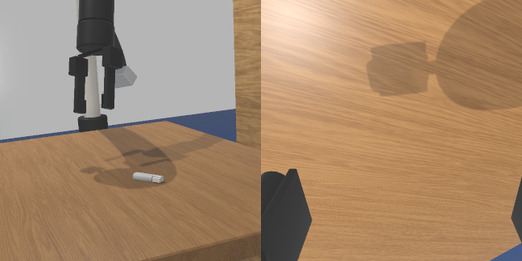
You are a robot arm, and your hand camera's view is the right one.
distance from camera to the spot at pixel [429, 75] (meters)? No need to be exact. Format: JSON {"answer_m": 0.19}
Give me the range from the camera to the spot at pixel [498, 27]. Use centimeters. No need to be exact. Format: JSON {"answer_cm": 17}
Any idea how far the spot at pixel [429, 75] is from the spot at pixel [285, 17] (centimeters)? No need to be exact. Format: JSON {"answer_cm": 9}
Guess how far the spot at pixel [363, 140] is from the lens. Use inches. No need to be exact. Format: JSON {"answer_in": 9}
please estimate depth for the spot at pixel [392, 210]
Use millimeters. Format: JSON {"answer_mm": 322}
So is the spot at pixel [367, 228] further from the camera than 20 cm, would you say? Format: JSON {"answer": true}
